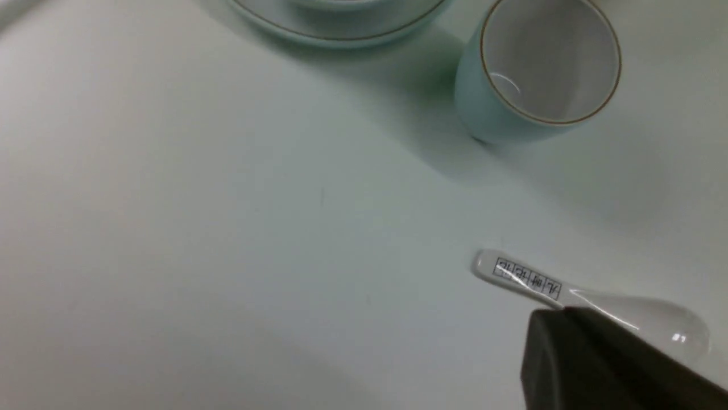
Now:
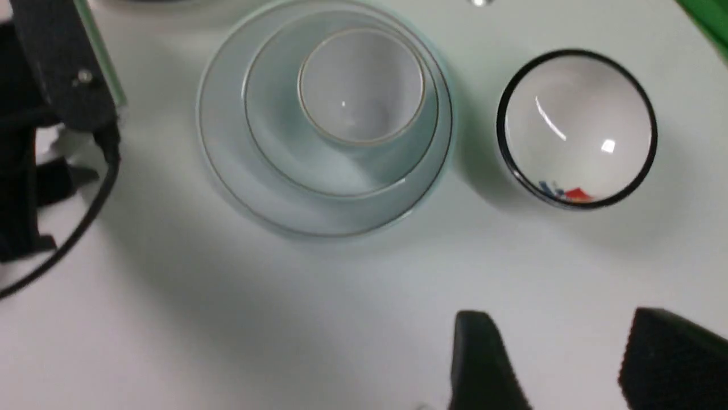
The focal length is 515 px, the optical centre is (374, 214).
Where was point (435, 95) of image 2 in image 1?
out of view
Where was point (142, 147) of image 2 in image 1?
out of view
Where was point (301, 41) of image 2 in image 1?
out of view
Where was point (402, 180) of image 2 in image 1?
out of view
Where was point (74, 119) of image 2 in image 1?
moved
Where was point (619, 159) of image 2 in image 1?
out of view
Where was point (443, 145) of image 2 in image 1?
out of view
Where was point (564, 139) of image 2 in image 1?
out of view
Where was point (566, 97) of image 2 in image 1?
out of view
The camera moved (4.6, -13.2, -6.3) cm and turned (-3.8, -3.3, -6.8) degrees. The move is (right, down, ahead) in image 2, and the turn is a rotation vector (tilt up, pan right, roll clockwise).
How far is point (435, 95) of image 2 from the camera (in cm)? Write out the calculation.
Same point in image 1: out of view, so can't triangulate
Estimated depth ≈ 36.9 cm
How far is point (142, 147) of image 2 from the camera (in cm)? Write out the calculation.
Same point in image 1: out of view, so can't triangulate
Estimated depth ≈ 35.9 cm
